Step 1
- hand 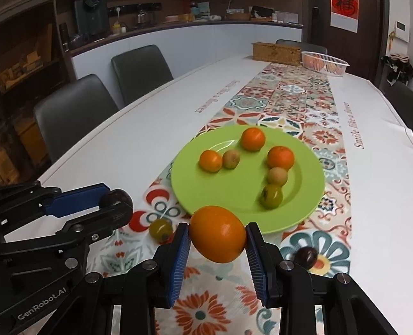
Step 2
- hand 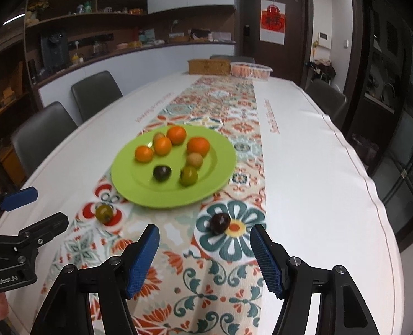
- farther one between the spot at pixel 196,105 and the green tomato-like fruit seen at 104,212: The spot at pixel 196,105.
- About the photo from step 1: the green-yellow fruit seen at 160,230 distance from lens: 20.9cm.
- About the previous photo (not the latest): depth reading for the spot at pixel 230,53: 183.4cm.
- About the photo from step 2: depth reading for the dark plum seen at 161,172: 25.6cm.
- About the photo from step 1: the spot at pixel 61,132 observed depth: 67.2cm.
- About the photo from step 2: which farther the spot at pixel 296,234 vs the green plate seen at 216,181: The green plate seen at 216,181.
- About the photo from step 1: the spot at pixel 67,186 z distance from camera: 31.4cm.
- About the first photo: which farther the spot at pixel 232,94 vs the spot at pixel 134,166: The spot at pixel 232,94.
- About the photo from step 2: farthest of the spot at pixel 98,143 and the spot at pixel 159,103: The spot at pixel 159,103.
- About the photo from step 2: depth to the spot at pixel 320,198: 24.3cm.
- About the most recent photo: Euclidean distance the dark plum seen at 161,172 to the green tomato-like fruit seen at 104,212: 10.7cm.
